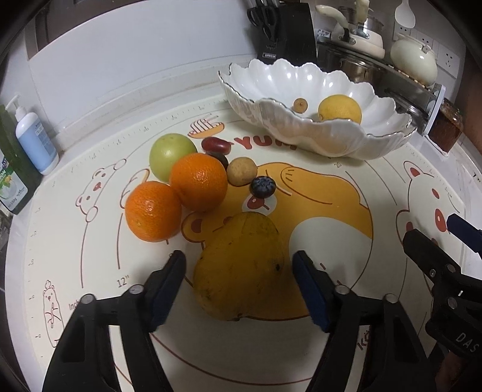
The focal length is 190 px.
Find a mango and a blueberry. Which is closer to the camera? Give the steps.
Mango: at (241, 268), depth ≈ 9.3 cm
Blueberry: at (263, 186), depth ≈ 15.5 cm
Depths: 9.3 < 15.5
Answer: mango
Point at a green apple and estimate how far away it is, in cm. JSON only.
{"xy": [172, 154], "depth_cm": 15.1}
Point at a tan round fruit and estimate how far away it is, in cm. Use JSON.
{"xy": [242, 171], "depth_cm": 15.8}
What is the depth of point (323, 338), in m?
0.093
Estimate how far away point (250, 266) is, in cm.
9.4
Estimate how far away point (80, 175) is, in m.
0.199
